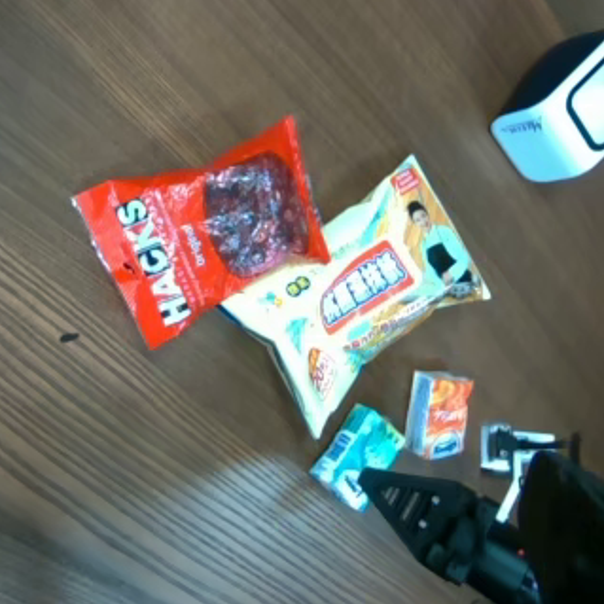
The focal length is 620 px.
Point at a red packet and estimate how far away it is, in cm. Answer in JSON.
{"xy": [199, 228], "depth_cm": 41.0}
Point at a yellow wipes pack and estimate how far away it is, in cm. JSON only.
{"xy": [330, 311], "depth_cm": 47.1}
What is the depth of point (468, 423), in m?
0.591
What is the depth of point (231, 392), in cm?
47.1
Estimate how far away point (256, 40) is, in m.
0.455
